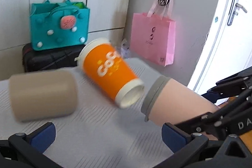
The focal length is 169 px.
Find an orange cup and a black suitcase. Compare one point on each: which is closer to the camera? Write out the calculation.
Orange cup: pixel (111, 74), depth ≈ 30.0 cm
Black suitcase: pixel (51, 58), depth ≈ 78.1 cm
Depths: 30.0 < 78.1
Closer to the camera: orange cup
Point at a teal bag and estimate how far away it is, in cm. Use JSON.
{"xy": [59, 31], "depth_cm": 74.5}
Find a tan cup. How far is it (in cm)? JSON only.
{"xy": [43, 95], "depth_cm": 23.2}
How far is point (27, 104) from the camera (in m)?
0.22
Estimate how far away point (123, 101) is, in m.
0.30
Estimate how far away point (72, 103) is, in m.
0.26
